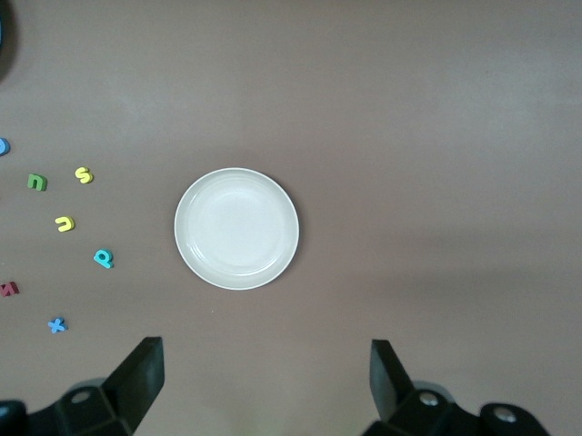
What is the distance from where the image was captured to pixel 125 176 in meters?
0.573

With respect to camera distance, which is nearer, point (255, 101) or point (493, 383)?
point (255, 101)

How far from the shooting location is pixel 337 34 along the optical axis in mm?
526

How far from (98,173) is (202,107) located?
0.671 ft

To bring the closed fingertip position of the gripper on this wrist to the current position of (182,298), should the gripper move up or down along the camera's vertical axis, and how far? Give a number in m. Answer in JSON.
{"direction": "down", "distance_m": 0.078}

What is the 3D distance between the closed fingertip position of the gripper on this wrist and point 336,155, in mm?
433

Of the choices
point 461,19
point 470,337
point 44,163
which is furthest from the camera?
point 470,337

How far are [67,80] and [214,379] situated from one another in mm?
559

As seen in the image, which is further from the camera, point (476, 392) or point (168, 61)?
point (476, 392)

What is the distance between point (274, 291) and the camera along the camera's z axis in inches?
23.73

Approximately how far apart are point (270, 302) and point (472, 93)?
466 millimetres

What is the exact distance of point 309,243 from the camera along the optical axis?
0.586m

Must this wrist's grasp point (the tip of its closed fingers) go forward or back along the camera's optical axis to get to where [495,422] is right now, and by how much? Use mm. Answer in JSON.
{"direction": "back", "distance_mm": 71}

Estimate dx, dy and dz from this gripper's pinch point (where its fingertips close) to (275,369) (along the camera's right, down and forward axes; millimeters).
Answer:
(-22, 210, 467)

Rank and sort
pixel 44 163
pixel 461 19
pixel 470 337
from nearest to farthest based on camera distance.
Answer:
1. pixel 461 19
2. pixel 44 163
3. pixel 470 337

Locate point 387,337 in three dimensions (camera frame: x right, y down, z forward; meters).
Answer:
(0.165, 0.207, 0.613)

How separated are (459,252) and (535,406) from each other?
0.328 metres

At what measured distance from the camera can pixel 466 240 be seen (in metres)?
0.578

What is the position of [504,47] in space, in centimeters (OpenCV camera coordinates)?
(31.7, -25.9, 52.4)

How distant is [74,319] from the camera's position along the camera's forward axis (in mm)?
623

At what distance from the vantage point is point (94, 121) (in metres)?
0.558

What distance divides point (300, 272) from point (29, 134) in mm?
496

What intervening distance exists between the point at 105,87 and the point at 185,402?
0.565m

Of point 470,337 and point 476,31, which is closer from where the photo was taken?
point 476,31

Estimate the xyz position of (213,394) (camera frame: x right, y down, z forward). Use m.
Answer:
(-0.147, 0.323, 0.644)

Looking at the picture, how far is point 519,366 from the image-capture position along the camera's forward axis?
617 millimetres

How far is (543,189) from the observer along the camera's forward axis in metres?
0.560
